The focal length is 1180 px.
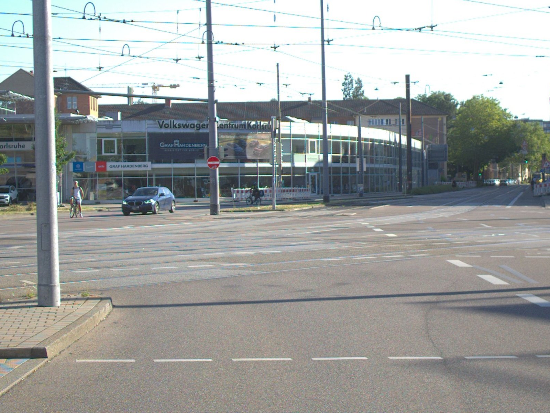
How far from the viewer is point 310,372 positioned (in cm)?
983

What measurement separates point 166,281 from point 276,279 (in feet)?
5.69

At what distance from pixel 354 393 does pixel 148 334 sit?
388 cm

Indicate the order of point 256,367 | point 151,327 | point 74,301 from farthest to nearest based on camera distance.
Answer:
point 74,301 > point 151,327 > point 256,367

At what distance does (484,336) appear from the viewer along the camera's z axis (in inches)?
487

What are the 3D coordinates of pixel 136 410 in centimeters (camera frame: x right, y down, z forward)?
(-96, 140, 816)

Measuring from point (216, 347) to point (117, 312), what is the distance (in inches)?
110

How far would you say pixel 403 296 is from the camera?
1649cm

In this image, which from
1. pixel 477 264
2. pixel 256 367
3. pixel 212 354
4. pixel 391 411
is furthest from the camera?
pixel 477 264

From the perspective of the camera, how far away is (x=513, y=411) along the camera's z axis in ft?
27.0

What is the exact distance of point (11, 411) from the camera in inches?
318

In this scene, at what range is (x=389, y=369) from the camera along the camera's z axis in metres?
10.1

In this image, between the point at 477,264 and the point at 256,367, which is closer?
the point at 256,367

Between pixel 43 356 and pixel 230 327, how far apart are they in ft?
10.3

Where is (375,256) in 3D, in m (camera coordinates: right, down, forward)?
(2.02, 0.99, 23.64)

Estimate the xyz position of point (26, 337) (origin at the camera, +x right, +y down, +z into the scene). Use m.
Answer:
(-2.33, 1.21, 11.02)

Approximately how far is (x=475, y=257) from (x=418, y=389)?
1456cm

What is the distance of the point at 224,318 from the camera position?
45.0 ft

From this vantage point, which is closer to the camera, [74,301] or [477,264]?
[74,301]

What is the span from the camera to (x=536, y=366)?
1038 centimetres

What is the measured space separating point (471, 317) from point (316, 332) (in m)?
2.59

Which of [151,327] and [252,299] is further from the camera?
[252,299]

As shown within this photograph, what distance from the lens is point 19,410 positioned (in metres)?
8.06
